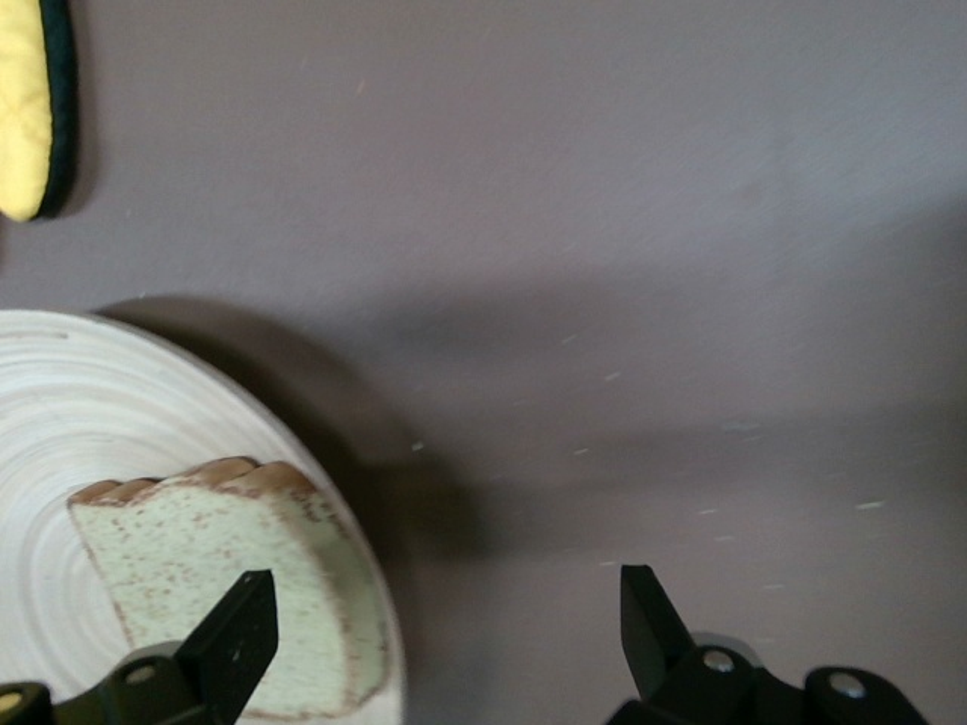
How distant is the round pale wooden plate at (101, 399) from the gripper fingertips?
18.7 cm.

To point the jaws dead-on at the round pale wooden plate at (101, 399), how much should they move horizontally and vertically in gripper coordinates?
Left: 15.7 cm and up: 3.4 cm.

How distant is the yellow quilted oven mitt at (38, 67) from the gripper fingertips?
27.0 cm.

